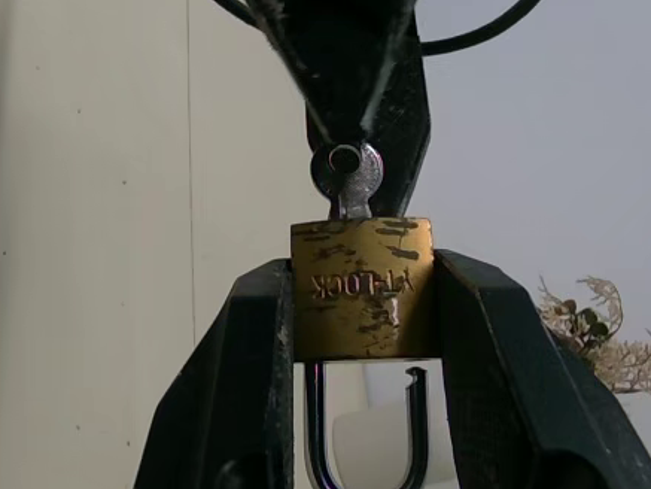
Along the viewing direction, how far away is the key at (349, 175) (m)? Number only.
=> 0.106
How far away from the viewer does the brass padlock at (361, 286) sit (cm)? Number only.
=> 9.3
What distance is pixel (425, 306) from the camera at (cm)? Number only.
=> 9.5
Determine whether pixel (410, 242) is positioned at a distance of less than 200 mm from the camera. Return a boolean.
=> true
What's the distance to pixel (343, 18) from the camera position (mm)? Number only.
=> 83
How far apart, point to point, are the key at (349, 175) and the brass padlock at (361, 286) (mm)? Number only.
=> 23
